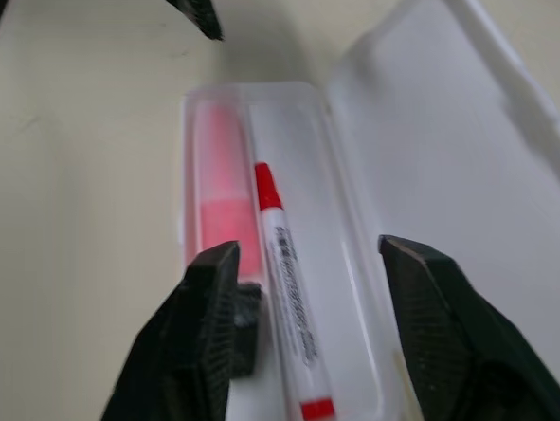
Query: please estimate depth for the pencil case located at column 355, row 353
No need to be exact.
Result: 17cm
